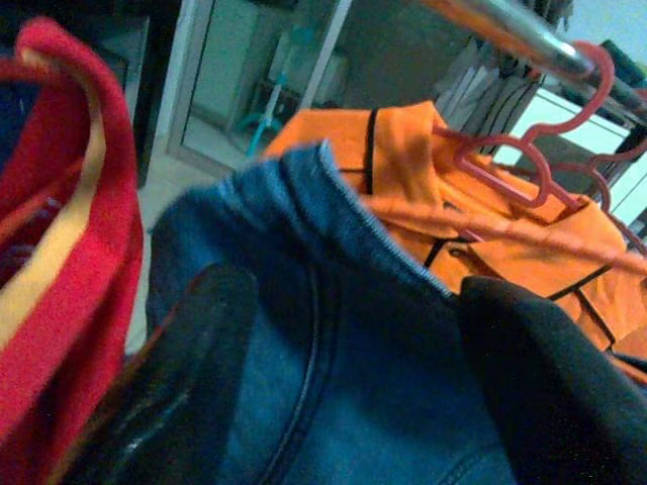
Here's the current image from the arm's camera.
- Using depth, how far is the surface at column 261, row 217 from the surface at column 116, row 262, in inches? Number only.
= 5.6
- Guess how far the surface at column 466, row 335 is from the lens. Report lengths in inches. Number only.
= 3.7
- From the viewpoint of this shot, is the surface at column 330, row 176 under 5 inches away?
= Yes
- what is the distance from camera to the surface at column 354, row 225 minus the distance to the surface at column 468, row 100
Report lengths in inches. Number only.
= -40.5
